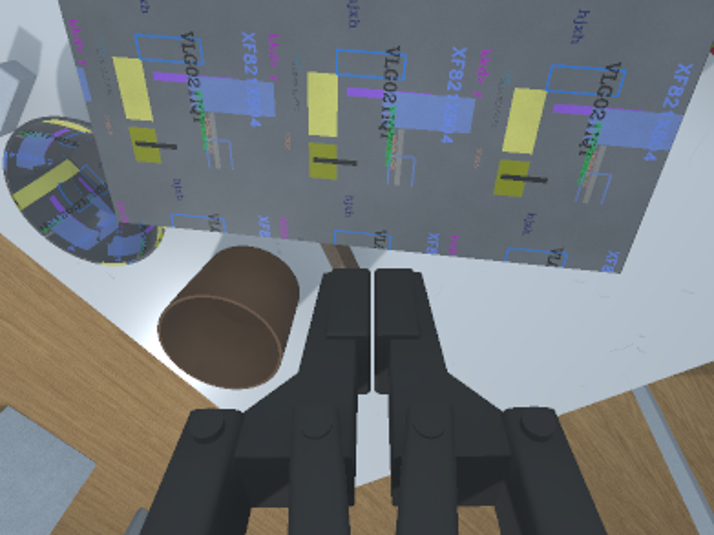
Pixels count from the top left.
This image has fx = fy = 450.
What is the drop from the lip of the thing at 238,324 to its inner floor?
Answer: approximately 5.9cm
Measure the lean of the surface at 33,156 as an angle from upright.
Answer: approximately 37°
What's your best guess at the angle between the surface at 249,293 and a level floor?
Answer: approximately 87°
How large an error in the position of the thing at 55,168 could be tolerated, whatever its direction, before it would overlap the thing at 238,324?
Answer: approximately 3.2cm
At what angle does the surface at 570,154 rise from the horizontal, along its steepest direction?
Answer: approximately 0°
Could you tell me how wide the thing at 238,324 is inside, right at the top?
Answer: approximately 8.4cm
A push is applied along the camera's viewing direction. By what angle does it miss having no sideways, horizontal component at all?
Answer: approximately 36°
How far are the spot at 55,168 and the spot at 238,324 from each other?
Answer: approximately 17.5cm
